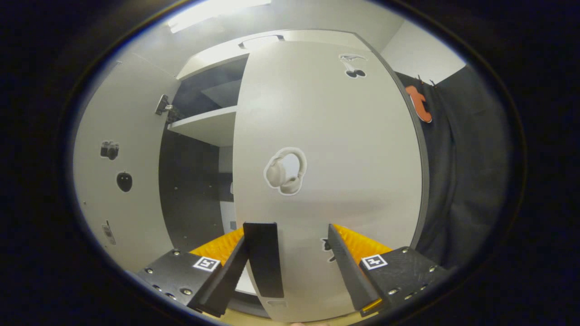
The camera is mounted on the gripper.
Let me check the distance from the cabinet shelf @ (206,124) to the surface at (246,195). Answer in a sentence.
The surface at (246,195) lies at a distance from the cabinet shelf @ (206,124) of about 24.7 cm.
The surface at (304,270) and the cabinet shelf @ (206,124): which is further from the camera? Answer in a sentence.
Comparing the cabinet shelf @ (206,124) and the surface at (304,270), the more distant object is the cabinet shelf @ (206,124).
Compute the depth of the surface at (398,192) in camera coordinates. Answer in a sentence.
The distance between the lens and the surface at (398,192) is 14.3 cm.
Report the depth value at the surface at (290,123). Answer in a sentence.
The camera sees the surface at (290,123) at a depth of 16.5 cm.
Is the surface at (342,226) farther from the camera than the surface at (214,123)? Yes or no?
No
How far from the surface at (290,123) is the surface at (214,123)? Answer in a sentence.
As the crow flies, the surface at (214,123) to the surface at (290,123) is 22.1 cm.
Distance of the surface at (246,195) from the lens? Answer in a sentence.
The z-distance from the camera to the surface at (246,195) is 15.8 cm.
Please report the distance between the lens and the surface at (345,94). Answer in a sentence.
Relative to the camera, the surface at (345,94) sits at a depth of 16.6 cm.
